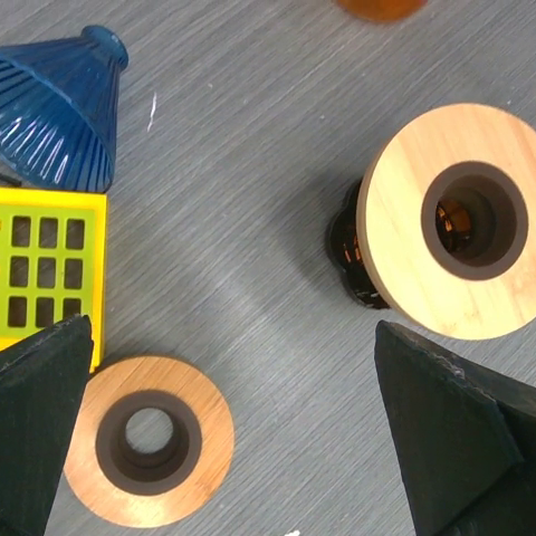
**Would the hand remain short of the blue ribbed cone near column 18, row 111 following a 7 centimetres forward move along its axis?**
yes

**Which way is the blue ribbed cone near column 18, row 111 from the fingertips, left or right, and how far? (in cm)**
left by 12.6

